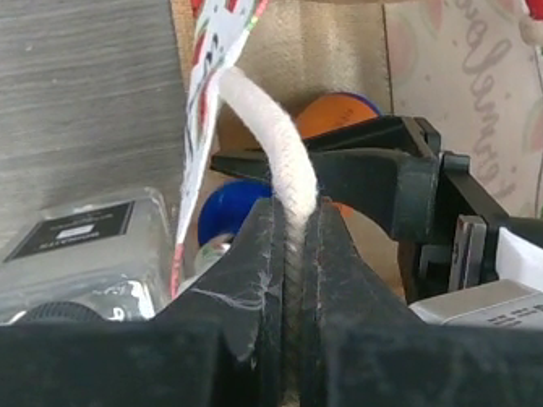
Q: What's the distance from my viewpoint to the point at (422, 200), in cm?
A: Seen from the camera, the point at (422, 200) lies at a depth of 16.4 cm.
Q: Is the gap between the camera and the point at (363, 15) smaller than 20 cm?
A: no
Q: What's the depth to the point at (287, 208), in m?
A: Relative to the camera, the point at (287, 208) sits at a depth of 0.135 m.
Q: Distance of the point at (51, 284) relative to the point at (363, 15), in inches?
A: The distance from the point at (363, 15) to the point at (51, 284) is 9.4 in.
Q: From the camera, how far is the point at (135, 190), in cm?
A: The camera is separated from the point at (135, 190) by 38.0 cm.
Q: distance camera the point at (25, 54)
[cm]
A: The point at (25, 54) has a depth from the camera of 35.6 cm.
